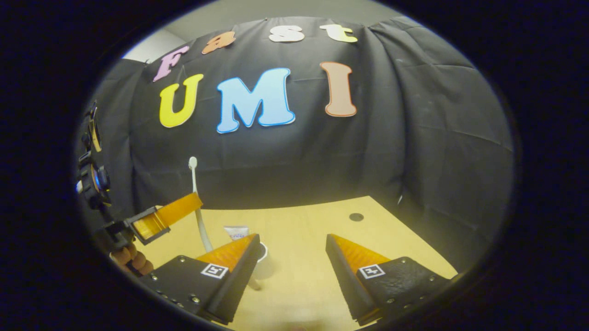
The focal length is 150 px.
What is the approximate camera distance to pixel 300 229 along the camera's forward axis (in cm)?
41.9

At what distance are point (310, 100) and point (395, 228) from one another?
60.4 centimetres

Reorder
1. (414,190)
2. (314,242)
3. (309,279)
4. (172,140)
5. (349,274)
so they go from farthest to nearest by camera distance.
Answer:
(172,140) → (414,190) → (314,242) → (309,279) → (349,274)

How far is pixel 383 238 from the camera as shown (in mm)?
318

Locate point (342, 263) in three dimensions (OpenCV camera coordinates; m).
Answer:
(0.034, 0.078, 0.084)

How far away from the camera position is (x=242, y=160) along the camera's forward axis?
58.4 centimetres

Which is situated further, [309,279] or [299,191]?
[299,191]

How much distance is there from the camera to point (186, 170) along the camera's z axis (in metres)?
0.579

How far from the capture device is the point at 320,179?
2.013ft

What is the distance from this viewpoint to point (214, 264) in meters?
0.071

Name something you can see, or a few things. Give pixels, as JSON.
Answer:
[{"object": "cup", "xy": [262, 252]}]

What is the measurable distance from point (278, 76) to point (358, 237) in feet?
2.387

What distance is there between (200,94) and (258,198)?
637 millimetres

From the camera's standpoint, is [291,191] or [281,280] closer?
[281,280]

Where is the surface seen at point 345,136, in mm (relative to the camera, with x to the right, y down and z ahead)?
(205, -156, 573)

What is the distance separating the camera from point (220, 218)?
0.479 metres

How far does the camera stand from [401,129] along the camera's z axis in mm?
517

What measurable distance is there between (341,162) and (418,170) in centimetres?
35.8
